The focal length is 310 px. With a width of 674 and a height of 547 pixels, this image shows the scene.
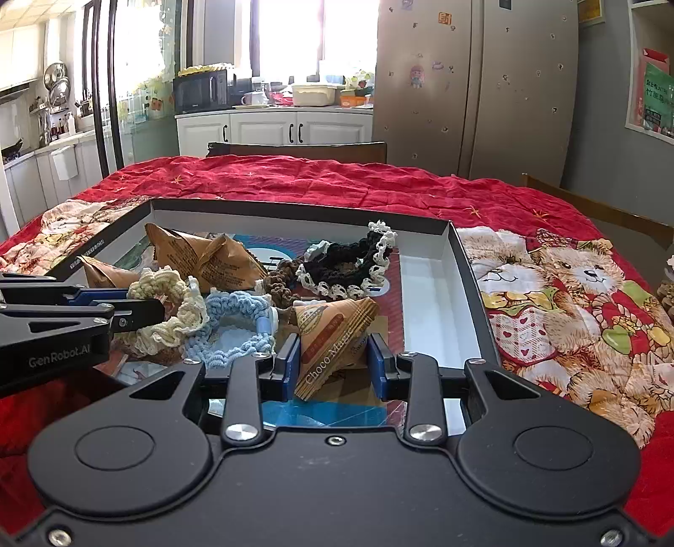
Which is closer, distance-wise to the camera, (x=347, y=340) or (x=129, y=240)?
(x=347, y=340)

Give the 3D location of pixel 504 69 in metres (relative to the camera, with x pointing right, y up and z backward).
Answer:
(0.707, 0.817, -0.978)

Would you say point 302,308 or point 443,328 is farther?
point 443,328

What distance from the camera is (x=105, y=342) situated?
0.366ft

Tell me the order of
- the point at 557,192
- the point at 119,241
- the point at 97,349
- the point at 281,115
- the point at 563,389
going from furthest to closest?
the point at 281,115 → the point at 557,192 → the point at 119,241 → the point at 563,389 → the point at 97,349

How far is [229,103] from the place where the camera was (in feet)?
5.690

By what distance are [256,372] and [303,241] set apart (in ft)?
0.696

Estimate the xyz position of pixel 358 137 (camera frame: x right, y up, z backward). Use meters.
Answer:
(0.127, 0.703, -1.634)

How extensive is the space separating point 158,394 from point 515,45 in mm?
1499

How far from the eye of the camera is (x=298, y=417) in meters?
0.140

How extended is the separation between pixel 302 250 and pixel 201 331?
0.428ft

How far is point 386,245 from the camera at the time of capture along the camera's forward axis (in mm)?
205

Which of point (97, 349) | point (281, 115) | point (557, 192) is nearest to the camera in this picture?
point (97, 349)

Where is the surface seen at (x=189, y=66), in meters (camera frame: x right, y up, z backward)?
(-1.119, 1.524, -1.864)

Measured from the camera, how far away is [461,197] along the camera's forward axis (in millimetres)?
437

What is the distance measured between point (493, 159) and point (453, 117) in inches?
9.84

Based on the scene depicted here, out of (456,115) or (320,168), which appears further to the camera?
(456,115)

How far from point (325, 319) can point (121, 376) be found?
133mm

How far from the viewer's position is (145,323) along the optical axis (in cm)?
15.7

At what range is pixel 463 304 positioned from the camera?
200 millimetres

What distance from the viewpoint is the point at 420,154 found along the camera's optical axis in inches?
49.88

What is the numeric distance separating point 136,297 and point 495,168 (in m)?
1.396

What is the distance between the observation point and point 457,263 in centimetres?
22.9
